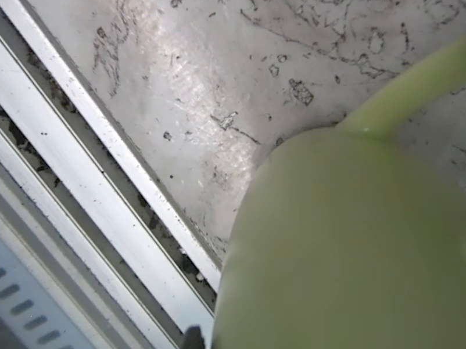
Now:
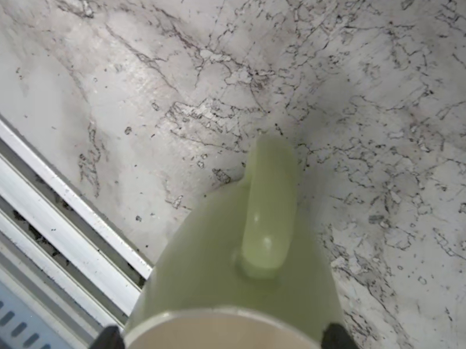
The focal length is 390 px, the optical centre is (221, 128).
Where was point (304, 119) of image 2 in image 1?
[447, 23]
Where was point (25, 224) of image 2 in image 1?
[5, 121]
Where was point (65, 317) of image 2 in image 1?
[45, 254]
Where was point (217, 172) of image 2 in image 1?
[295, 85]
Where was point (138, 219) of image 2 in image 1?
[167, 136]
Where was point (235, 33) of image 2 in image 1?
out of view
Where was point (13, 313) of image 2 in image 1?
out of view
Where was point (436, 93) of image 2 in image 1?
out of view
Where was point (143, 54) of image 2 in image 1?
out of view
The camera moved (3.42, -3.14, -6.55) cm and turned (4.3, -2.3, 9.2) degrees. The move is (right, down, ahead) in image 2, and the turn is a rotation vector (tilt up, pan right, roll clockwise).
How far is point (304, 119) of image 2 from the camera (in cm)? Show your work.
In image 1: (447, 23)
Lens distortion: small, but non-square pixels can throw off triangulation
Depth: about 19.6 cm
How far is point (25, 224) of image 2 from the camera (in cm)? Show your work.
In image 1: (5, 121)
Lens distortion: small, but non-square pixels can throw off triangulation
Depth: about 24.7 cm
